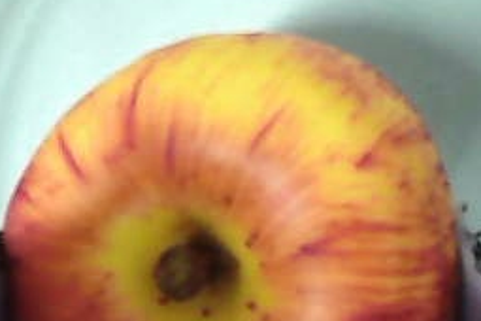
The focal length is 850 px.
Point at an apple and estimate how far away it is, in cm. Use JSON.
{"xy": [231, 231], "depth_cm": 10.5}
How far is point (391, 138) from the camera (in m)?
0.105
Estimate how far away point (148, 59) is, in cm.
11.5
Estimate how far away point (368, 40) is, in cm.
17.6
